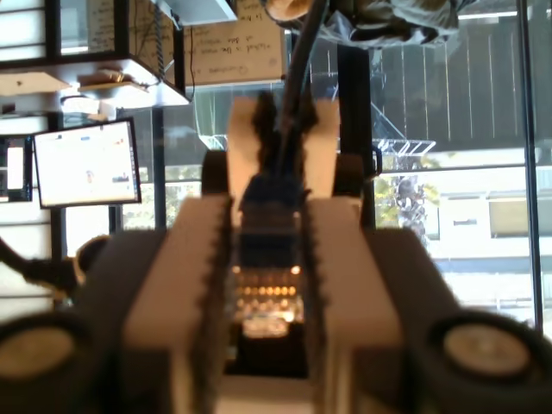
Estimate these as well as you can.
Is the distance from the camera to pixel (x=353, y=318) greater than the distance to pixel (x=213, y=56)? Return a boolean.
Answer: false
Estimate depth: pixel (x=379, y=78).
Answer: 8.8ft
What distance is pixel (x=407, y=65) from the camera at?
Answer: 8.6ft
